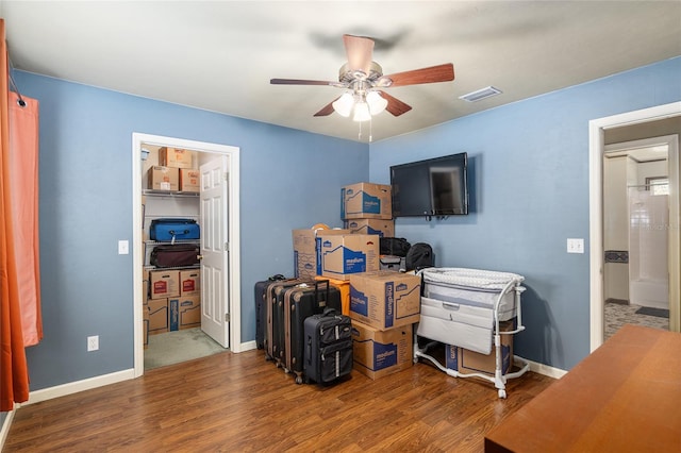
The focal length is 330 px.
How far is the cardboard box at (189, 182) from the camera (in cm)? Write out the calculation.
Opposite edges: (189, 168), (189, 192)
True size ~ 31.6 cm
Size in pixels = 192 - 168 = 24 px
Distance = focal length * true size / size in pixels = 330 * 31.6 / 24 = 434.5 cm
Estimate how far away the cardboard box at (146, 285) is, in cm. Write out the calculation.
Opposite edges: (145, 268), (145, 303)
True size ~ 40.4 cm
Size in pixels = 303 - 268 = 35 px
Distance = focal length * true size / size in pixels = 330 * 40.4 / 35 = 380.9 cm
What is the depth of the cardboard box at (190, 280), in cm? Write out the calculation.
Opposite edges: (189, 269), (189, 294)
True size ~ 33.9 cm
Size in pixels = 294 - 269 = 25 px
Distance = focal length * true size / size in pixels = 330 * 33.9 / 25 = 447.5 cm
